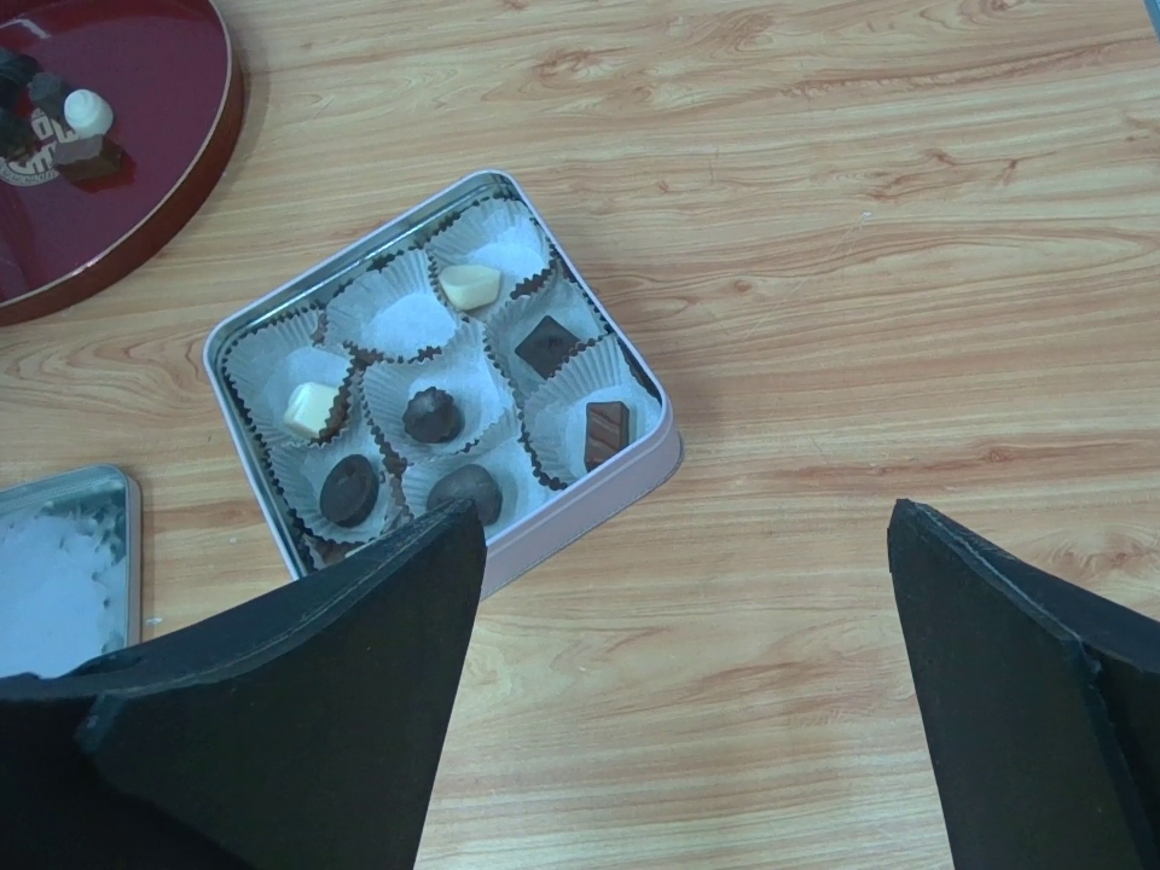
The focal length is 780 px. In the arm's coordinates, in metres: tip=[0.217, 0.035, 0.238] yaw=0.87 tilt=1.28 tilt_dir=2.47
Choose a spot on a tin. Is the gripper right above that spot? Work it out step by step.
Tin: at (598, 516)
Where the gripper would land: (740, 662)
Offset right in the image ≈ -0.065 m
Offset up in the image ≈ 0.068 m
Image right, in the arm's axes = (cos(yaw), sin(yaw)) = (cos(0.87), sin(0.87)) = (0.645, 0.764)
Image up, in the arm's axes = (-sin(yaw), cos(yaw)) = (-0.764, 0.645)
Move = offset right · image right + offset up · image up = -0.065 · (0.645, 0.764) + 0.068 · (-0.764, 0.645) = (-0.094, -0.006) m
New position = tip + move = (0.217, 0.035) + (-0.094, -0.006) = (0.123, 0.029) m
Distance to move = √((-0.094)² + (-0.006)²) = 0.094 m
Lined up (within 0.02 m)? 0.094 ≥ 0.02, so no
